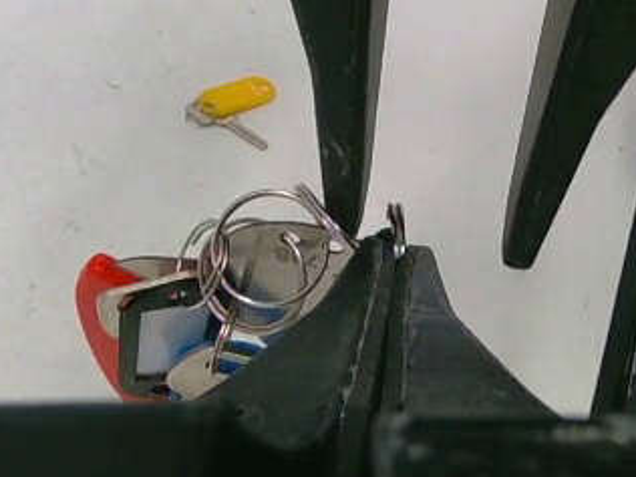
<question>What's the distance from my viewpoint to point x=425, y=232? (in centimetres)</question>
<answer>44.2 cm</answer>
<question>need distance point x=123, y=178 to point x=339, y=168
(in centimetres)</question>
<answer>30.4 cm</answer>
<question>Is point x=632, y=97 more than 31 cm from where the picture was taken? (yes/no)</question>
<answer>yes</answer>
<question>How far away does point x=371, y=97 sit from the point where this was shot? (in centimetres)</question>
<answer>14.3 cm</answer>
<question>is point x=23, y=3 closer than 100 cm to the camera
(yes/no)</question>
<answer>yes</answer>
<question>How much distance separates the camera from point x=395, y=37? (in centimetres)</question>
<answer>53.6 cm</answer>
